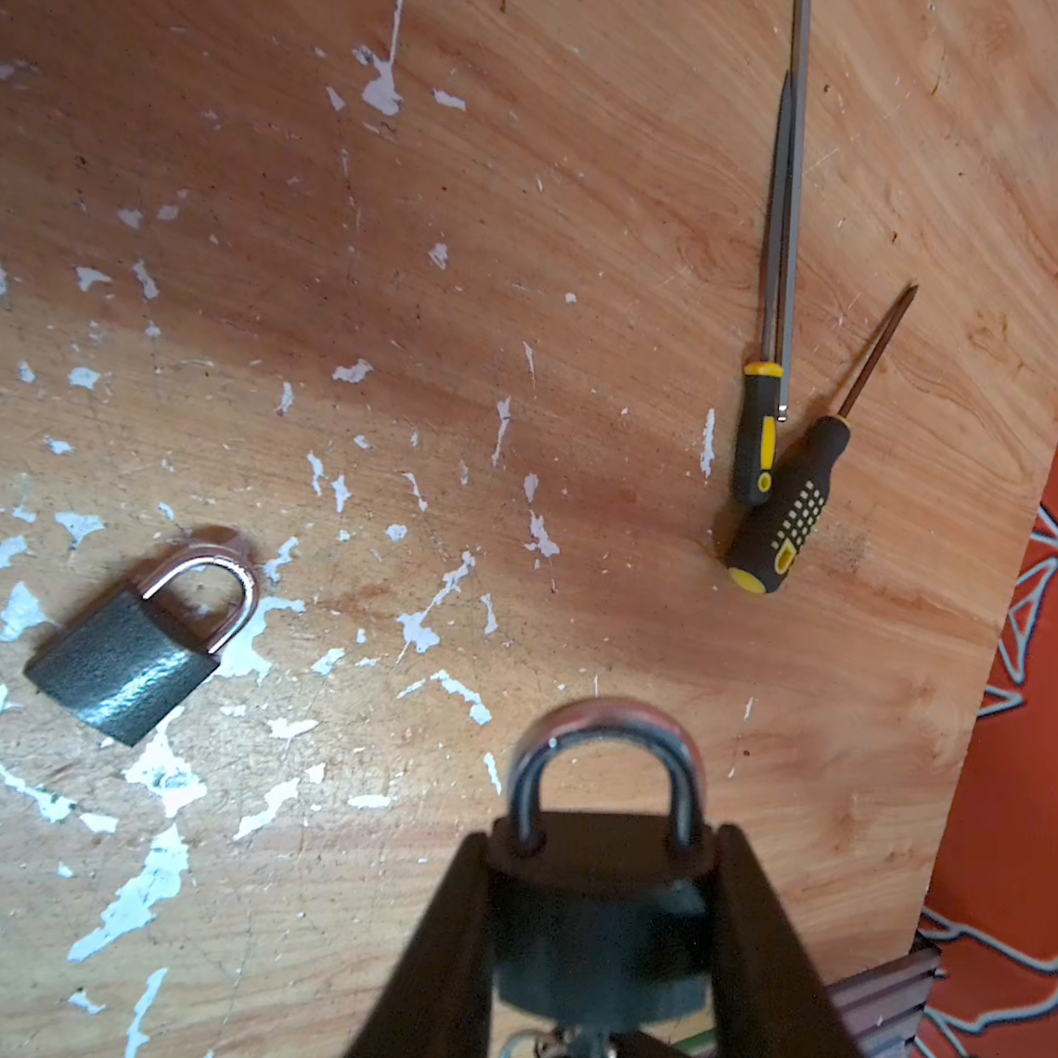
### If the camera pans left, does the dark padlock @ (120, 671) leave the frame later or earlier than whatever is at the centre right now?
later

### After a vertical flip (top swapped with bottom), which half of the image would the dark padlock be in, left or right?
left

